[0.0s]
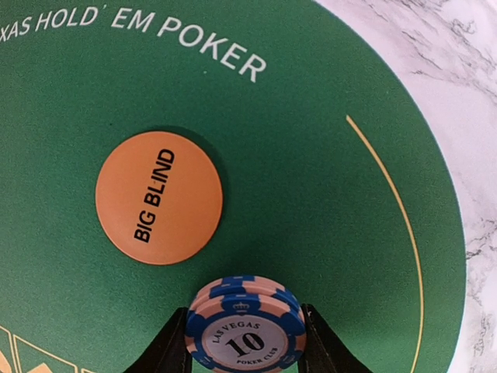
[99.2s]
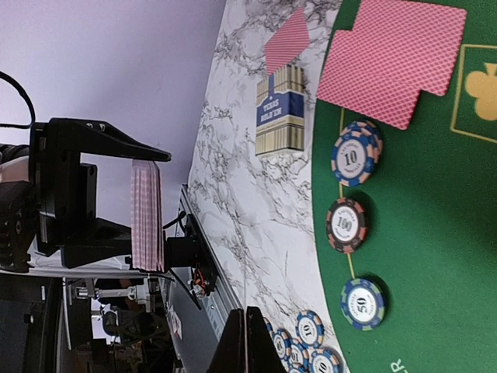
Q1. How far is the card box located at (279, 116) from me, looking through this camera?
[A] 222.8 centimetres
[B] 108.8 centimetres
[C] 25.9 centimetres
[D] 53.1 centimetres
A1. [C]

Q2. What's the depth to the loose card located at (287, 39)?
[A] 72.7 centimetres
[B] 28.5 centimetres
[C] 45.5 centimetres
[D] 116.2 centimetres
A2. [B]

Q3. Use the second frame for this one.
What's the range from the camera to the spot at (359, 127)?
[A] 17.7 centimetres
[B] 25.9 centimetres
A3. [A]

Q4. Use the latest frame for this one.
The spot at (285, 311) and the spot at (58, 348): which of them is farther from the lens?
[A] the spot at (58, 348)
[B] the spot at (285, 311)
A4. [A]

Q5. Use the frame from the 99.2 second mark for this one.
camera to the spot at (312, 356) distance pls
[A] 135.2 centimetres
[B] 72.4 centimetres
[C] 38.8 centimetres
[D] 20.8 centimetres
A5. [D]

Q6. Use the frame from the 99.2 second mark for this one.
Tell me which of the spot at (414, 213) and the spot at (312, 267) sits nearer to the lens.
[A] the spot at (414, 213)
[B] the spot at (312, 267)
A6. [A]

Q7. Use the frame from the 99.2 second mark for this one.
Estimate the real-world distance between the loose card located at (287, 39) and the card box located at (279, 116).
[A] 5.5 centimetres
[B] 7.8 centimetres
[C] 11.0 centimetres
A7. [C]

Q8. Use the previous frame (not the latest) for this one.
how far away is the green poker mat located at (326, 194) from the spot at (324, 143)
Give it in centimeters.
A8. 2.0 centimetres.

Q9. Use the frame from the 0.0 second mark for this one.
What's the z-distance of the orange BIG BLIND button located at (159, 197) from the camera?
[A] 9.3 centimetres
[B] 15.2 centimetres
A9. [A]

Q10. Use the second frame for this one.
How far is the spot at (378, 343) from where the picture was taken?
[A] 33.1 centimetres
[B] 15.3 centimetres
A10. [B]

